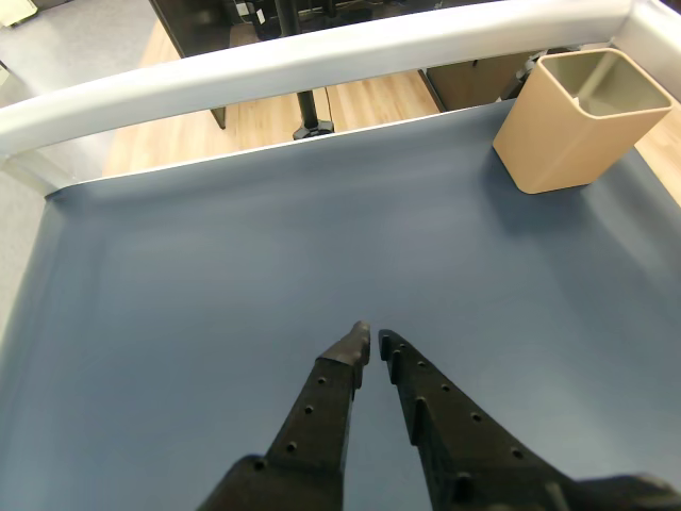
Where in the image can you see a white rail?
[319, 60]

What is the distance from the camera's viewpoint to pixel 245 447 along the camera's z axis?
0.26 meters

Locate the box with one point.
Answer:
[564, 122]
